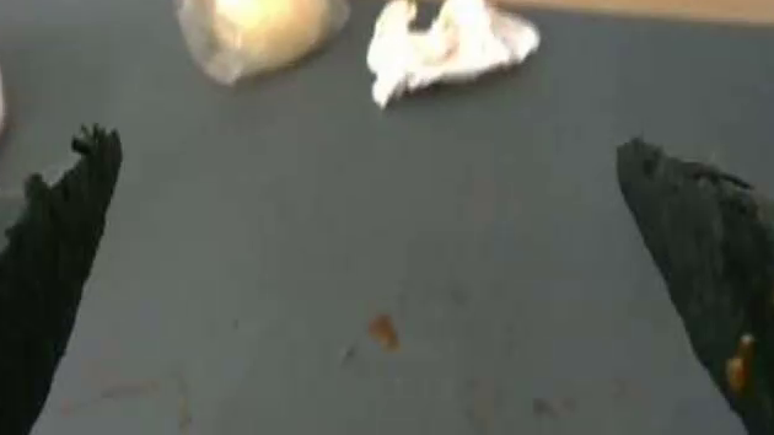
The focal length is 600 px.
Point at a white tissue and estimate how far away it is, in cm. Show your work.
Location: (474, 39)
Endpoints: (367, 59), (513, 14)
Apparent span = sqrt((513 - 367)**2 + (59 - 14)**2) = 153 px
Physical span ~ 9.2 cm
Depth = focal length * physical span / apparent span = 600 * 9.2 / 153 = 36.1 cm
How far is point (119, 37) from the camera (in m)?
0.426
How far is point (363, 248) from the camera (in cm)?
27.3
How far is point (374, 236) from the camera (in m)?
0.277
